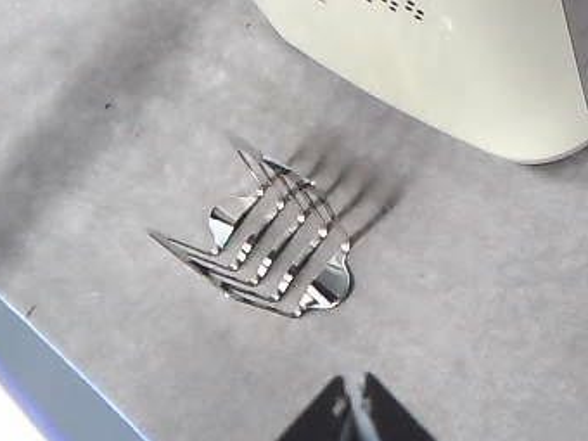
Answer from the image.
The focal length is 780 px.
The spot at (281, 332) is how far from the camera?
45.1 centimeters.
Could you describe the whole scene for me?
A shiny metal object made of bent wires and curved end plates lies on a mottled grey surface, casting striped shadows. Part of a cream-coloured object with small dark holes shows at the top right, and a blue edge crosses the lower left corner. Dark gripper tips poke in at the bottom.
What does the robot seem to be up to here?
It seems to be approaching a small metal object on a grey surface, perhaps to pick it up.
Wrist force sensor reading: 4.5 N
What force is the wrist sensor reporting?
4.5 N
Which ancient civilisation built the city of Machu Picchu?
Machu Picchu was built by the Inca in the fifteenth century.
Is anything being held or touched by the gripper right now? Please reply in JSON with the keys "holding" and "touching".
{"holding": null, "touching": null}
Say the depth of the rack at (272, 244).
47.6 centimeters.
